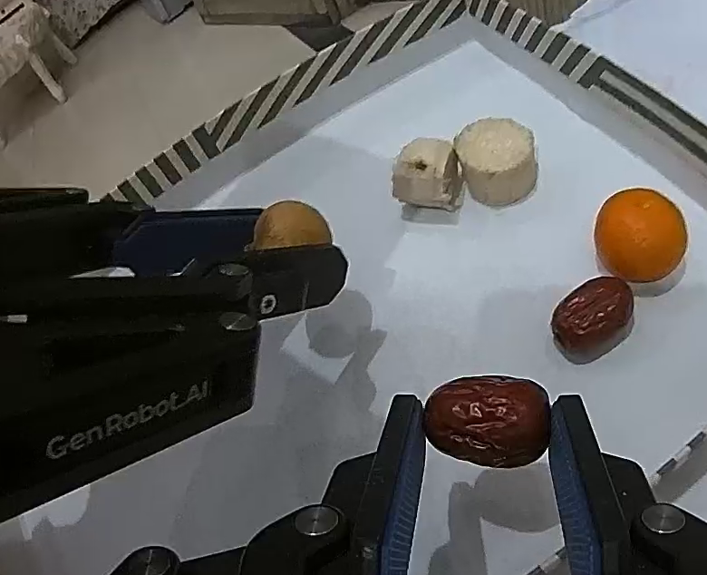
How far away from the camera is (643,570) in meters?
0.064

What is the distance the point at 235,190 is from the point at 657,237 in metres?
0.192

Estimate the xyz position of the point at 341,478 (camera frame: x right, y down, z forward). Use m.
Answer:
(-0.003, 0.033, 0.095)

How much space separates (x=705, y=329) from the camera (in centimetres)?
15.6

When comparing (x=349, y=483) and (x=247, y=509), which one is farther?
(x=247, y=509)

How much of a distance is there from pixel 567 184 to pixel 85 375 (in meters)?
0.185

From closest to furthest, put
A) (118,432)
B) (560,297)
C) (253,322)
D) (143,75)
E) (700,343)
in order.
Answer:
(118,432) → (253,322) → (700,343) → (560,297) → (143,75)

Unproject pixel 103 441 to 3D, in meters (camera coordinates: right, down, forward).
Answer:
(-0.040, 0.024, 0.080)

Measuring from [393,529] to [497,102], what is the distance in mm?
210

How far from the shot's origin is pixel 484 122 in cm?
20.8

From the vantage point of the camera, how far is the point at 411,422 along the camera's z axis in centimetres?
11.1

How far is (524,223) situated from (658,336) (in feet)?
0.219

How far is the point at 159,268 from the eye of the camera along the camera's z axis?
16.2 centimetres

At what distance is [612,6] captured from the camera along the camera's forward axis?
0.863 ft

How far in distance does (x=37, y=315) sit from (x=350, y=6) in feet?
6.527

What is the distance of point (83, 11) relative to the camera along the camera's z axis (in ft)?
8.658

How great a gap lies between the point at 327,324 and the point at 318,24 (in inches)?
75.25

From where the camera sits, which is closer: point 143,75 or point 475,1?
point 475,1

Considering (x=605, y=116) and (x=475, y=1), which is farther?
(x=475, y=1)

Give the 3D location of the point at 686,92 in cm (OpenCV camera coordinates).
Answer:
(14.8, -9.0, 21.0)

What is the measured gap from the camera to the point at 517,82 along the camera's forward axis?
0.244 m

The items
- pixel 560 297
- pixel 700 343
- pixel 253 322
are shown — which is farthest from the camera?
pixel 560 297

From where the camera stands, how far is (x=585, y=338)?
15.9 cm
